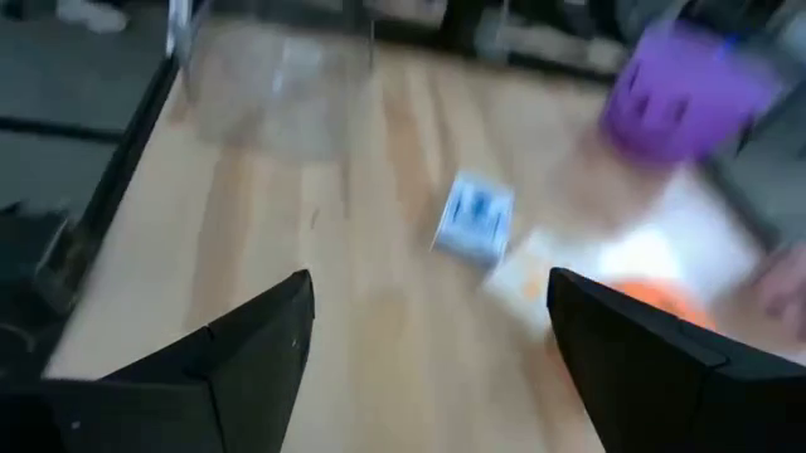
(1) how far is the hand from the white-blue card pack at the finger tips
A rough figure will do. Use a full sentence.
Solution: From the fingertips, the distance to the white-blue card pack comes to 11 in.
